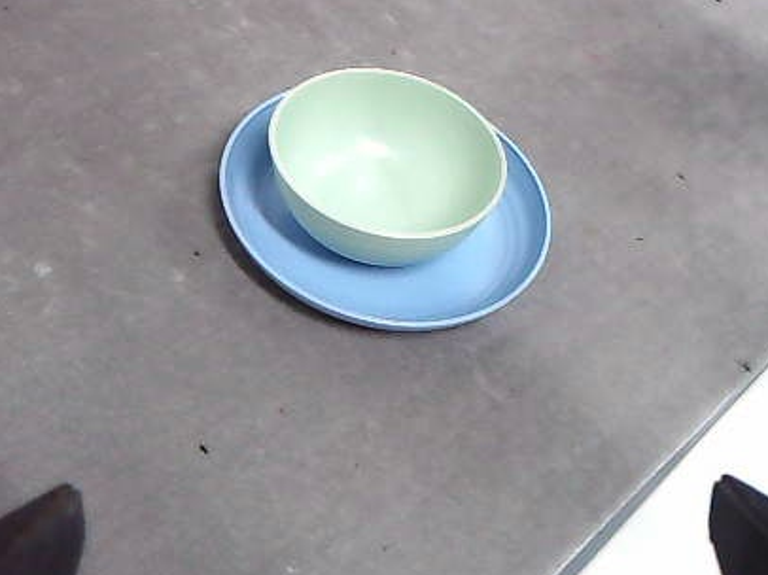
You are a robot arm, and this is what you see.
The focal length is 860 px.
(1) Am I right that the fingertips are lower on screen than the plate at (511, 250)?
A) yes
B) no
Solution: A) yes
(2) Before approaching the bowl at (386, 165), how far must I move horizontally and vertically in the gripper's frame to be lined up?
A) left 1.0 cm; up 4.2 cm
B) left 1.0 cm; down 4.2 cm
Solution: B) left 1.0 cm; down 4.2 cm
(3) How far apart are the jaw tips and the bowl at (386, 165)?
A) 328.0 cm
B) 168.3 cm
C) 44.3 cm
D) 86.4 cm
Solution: C) 44.3 cm
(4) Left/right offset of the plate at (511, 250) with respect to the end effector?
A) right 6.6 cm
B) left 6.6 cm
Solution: A) right 6.6 cm
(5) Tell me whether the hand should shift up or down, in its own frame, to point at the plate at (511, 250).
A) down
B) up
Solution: A) down
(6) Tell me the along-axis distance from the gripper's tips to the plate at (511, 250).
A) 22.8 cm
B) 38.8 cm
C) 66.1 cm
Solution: B) 38.8 cm
